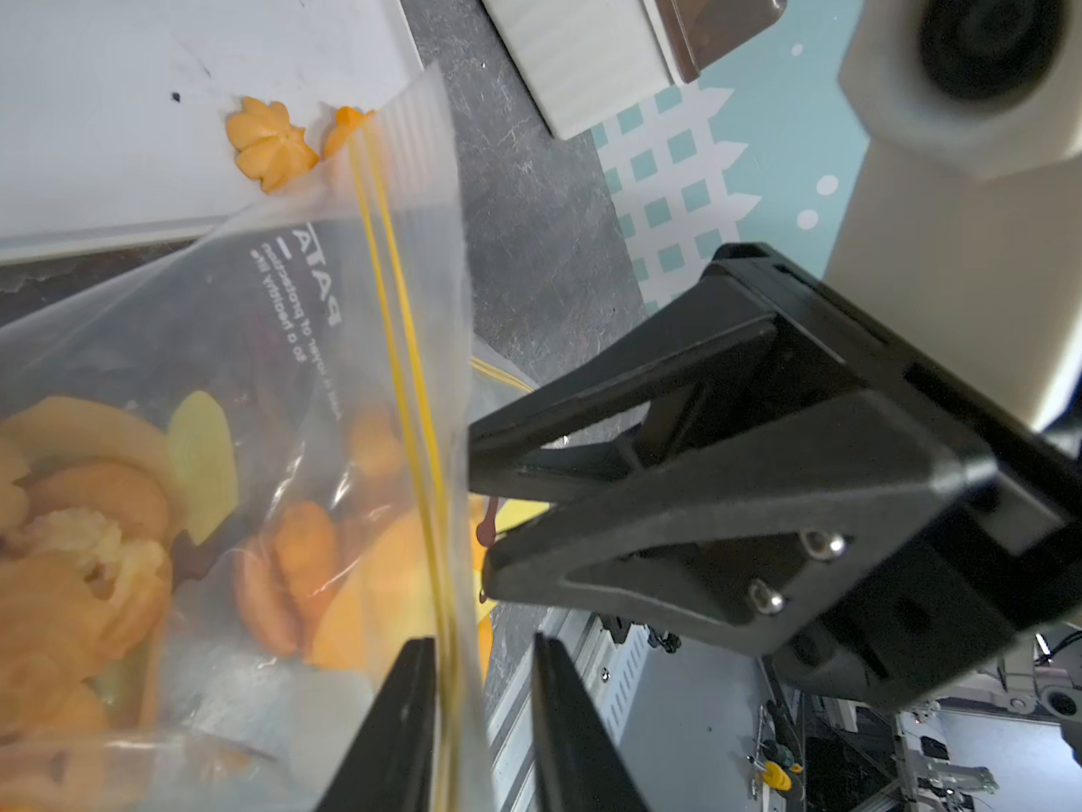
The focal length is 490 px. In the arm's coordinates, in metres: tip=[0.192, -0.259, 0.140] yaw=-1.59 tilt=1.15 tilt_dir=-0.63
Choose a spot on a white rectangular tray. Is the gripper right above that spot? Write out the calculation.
White rectangular tray: pixel (0, 117)
Going straight down, the gripper lands at: (479, 666)
Gap right in the image ≈ -0.088 m
Gap up in the image ≈ 0.142 m
Image right, in the arm's axes = (cos(yaw), sin(yaw)) = (cos(-1.59), sin(-1.59)) = (-0.019, -1.000)
Image up, in the arm's axes = (-sin(yaw), cos(yaw)) = (1.000, -0.019)
Move = gap right * image right + gap up * image up = -0.088 * (-0.019, -1.000) + 0.142 * (1.000, -0.019) = (0.144, 0.085) m
New position = tip + move = (0.192, -0.259) + (0.144, 0.085) = (0.336, -0.174) m
Length of the move = sqrt(0.144^2 + 0.085^2) = 0.167 m
Lined up (within 0.02 m)? 0.167 >= 0.02, so no
